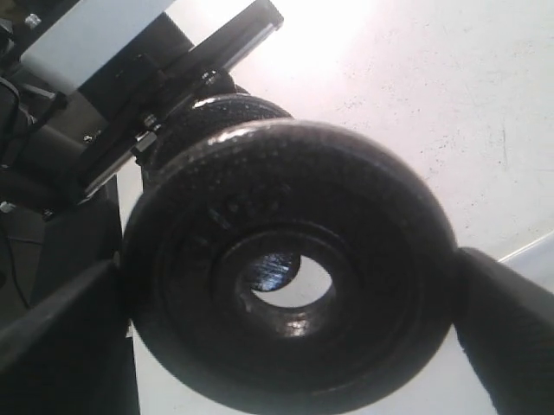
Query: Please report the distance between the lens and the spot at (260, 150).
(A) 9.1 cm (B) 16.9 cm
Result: A
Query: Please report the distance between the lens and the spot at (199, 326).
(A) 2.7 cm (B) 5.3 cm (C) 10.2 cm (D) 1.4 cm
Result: C
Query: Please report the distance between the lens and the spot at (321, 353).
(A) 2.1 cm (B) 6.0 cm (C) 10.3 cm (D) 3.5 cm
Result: C
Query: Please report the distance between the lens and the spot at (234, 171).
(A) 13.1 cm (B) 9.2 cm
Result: B
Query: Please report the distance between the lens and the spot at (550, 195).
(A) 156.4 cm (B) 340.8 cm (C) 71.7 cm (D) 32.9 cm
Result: D
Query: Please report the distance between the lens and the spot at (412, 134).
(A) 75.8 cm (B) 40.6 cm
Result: B
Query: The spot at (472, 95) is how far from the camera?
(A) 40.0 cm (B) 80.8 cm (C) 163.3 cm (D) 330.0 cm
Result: A
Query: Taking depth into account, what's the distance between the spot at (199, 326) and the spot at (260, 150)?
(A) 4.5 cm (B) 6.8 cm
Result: A
